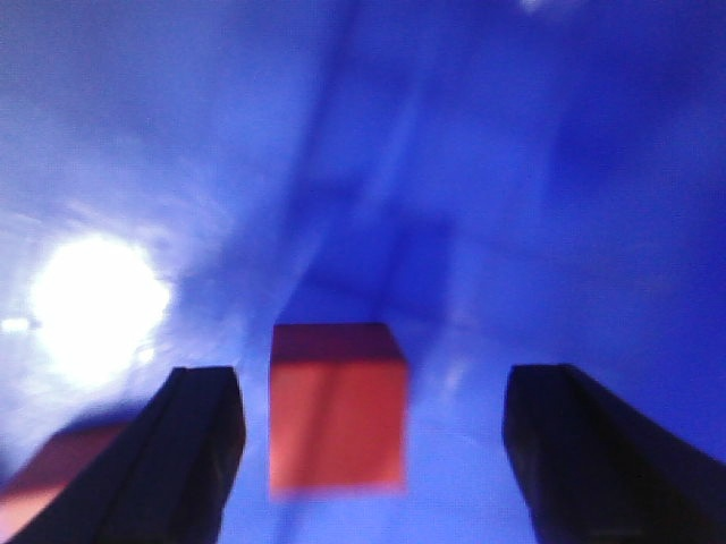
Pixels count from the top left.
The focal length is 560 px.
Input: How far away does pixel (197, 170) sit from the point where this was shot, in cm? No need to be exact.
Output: The depth is 15 cm.
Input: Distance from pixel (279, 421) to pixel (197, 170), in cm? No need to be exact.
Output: roughly 7 cm
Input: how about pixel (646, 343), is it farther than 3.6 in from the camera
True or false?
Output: True.
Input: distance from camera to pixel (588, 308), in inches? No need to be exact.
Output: It's roughly 7 in from the lens.
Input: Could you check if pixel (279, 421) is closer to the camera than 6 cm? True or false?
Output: False.
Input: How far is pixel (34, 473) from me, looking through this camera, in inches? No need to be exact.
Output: 6 in or so.
